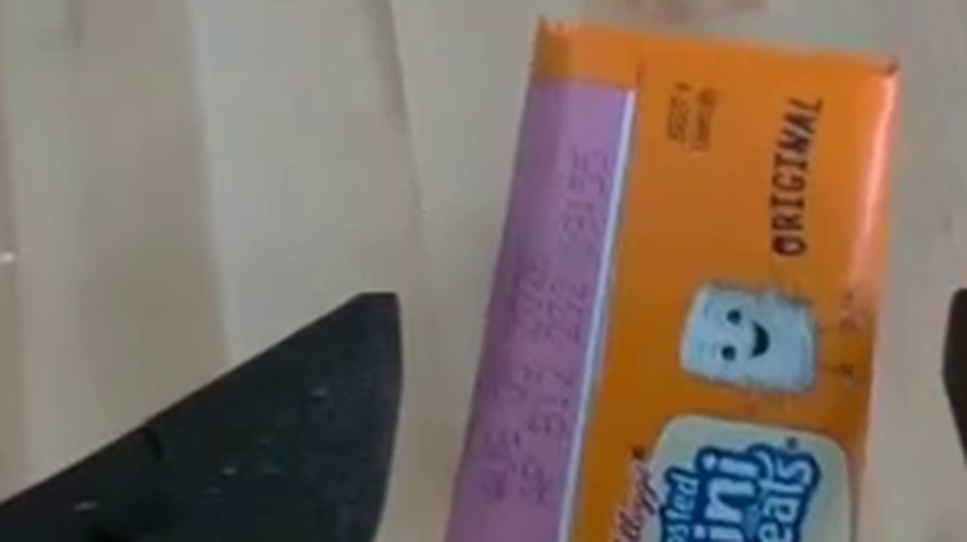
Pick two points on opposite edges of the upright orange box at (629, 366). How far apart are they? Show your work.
Real size: about 4.2 cm
Endpoints: (480, 350), (871, 392)
Apparent size = sqrt((871 - 480)^2 + (392 - 350)^2) = 393 px
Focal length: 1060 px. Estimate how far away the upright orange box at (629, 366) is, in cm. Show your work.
Depth = focal length * real size / apparent size = 1060 * 4.2 / 393 = 11.3 cm
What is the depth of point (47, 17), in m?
0.248
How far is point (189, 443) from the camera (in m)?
0.072
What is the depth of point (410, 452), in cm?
22.6
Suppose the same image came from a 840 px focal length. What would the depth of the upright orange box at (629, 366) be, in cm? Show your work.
Depth = focal length * real size / apparent size = 840 * 4.2 / 393 = 9.0 cm
